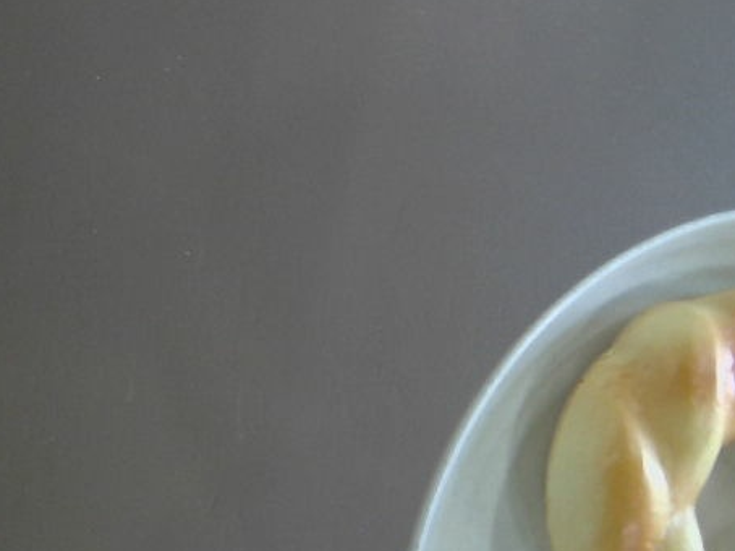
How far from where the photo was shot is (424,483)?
0.959ft

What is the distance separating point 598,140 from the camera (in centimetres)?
32.4

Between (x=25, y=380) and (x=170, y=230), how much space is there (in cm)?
7.3

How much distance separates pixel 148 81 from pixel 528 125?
154 millimetres

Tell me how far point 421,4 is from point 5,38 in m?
0.161

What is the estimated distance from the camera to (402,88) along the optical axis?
305 millimetres

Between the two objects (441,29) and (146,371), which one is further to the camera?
(441,29)

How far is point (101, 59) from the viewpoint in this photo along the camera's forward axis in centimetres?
27.8

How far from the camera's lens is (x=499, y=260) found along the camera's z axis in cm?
30.9

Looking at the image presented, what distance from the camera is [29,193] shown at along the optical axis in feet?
0.880

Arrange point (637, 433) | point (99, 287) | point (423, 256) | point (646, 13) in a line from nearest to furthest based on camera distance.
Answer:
point (637, 433), point (99, 287), point (423, 256), point (646, 13)

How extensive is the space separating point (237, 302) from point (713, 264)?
165mm

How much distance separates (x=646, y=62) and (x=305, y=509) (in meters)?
0.237

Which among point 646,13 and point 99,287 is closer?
point 99,287

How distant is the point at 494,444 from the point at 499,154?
0.540ft

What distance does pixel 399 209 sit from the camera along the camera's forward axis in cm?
30.0

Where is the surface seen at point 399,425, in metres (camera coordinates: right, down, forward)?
(0.012, 0.058, 0.292)

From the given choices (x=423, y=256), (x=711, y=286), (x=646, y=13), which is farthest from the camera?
(x=646, y=13)

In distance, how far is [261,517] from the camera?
275mm

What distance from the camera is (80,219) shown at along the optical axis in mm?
271

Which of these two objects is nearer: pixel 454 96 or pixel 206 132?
pixel 206 132

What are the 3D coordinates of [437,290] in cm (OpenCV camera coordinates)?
(2.8, 0.6, 30.1)

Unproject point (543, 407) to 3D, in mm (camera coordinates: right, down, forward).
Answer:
(41, 31, 179)
